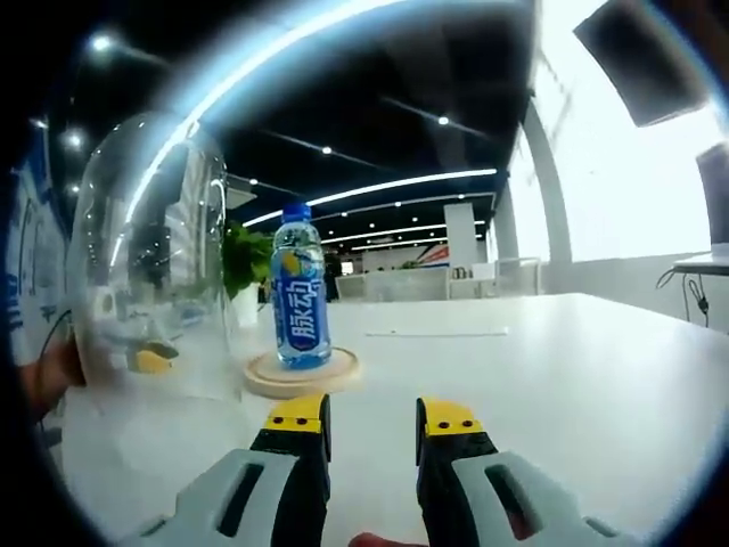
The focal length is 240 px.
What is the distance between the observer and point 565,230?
162.0 cm

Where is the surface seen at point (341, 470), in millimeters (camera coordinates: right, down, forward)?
(-21, 119, 118)

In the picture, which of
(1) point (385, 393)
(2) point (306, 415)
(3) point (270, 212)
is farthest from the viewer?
(3) point (270, 212)

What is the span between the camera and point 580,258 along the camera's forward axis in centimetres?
137.8

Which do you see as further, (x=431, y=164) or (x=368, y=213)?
(x=368, y=213)

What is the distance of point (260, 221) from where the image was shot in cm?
461.9

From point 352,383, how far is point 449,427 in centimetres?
20.9

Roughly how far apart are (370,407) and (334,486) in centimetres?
10.5

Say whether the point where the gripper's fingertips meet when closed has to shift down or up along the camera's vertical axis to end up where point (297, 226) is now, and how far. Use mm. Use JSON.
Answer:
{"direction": "up", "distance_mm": 123}

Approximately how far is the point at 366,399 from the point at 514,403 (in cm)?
14.3

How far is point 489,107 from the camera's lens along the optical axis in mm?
2200

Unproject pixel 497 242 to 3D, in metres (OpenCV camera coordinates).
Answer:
(2.839, -0.899, 5.071)

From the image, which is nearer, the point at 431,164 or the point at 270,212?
the point at 431,164

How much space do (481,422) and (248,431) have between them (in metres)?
0.190

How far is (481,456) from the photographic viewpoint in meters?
0.054

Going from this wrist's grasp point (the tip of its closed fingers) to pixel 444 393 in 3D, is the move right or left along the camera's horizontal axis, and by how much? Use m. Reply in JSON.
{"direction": "right", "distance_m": 0.059}

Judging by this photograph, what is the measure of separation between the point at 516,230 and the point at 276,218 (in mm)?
4543

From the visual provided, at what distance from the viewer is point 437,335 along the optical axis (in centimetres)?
46.1

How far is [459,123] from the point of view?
2571 millimetres

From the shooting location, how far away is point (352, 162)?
3.411m

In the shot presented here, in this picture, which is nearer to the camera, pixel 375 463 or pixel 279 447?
pixel 279 447

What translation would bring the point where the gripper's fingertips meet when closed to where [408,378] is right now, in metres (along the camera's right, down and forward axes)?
(0.028, 0.060, 0.139)

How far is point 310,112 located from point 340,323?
2.677 metres

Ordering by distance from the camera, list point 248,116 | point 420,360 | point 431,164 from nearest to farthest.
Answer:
point 420,360 → point 248,116 → point 431,164

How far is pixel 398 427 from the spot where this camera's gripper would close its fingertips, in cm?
7.3

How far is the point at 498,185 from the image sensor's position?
415.9cm

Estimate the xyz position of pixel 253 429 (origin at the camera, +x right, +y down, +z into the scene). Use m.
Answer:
(-0.102, 0.125, 0.157)
